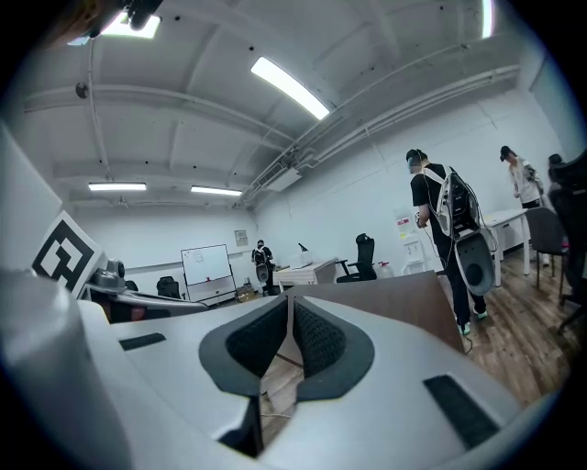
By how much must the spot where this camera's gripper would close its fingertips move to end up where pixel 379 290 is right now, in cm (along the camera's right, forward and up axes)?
(53.7, 59.7, -30.5)

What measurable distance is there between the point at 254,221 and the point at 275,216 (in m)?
1.175

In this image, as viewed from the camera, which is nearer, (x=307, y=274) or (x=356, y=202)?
(x=307, y=274)

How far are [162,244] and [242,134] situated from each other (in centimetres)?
342.0

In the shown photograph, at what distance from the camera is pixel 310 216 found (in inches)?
135.66

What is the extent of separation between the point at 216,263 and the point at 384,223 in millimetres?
4030

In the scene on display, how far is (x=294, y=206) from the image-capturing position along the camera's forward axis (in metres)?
3.802

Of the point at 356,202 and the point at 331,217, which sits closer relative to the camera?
the point at 356,202

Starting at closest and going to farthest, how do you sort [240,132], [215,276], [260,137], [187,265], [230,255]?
1. [240,132]
2. [260,137]
3. [187,265]
4. [215,276]
5. [230,255]

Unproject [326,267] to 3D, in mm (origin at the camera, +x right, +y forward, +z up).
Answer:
(739, 2676, -748)

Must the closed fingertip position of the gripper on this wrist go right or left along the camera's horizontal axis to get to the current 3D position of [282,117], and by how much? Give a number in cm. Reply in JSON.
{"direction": "left", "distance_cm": 13.0}

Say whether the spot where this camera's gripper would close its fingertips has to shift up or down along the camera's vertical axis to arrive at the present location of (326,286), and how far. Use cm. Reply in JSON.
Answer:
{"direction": "down", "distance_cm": 42.5}

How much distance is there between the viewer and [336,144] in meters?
2.249

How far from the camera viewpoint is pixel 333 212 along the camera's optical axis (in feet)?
9.813

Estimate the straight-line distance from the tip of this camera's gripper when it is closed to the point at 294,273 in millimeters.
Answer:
2572

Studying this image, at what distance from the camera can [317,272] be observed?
2.426 m

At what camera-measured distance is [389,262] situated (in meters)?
2.142

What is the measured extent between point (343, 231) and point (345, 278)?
40.29 inches

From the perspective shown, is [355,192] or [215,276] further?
[215,276]

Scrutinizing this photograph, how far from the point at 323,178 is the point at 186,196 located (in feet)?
12.210

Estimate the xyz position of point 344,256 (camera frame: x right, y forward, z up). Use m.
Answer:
(1.153, 2.803, -0.558)

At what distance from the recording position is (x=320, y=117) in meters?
1.648

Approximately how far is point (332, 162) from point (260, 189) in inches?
82.40

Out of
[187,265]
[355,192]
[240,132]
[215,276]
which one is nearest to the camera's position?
[240,132]

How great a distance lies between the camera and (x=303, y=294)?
1075mm

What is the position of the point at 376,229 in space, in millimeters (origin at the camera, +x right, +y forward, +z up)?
(1609, 2336, 25)

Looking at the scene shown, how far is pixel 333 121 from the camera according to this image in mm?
2266
